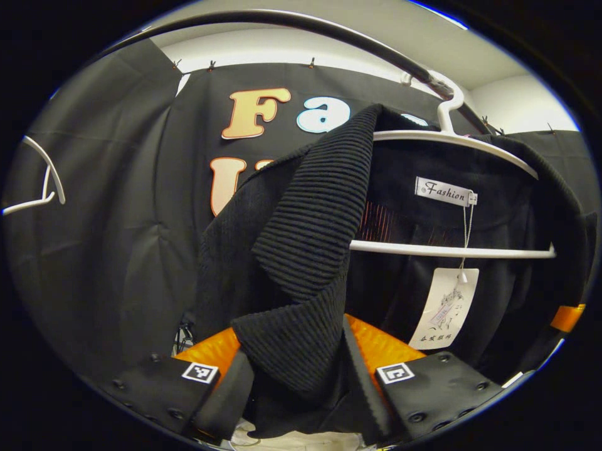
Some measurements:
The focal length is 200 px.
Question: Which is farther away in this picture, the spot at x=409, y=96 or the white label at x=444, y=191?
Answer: the spot at x=409, y=96

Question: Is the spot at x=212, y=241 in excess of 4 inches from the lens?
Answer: yep

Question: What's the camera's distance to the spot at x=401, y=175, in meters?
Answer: 0.139 meters

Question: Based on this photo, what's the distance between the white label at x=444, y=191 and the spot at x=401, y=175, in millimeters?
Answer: 39 millimeters

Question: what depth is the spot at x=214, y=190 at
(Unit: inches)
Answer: 30.8 inches

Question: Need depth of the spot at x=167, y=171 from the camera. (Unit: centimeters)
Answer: 73.5 centimeters

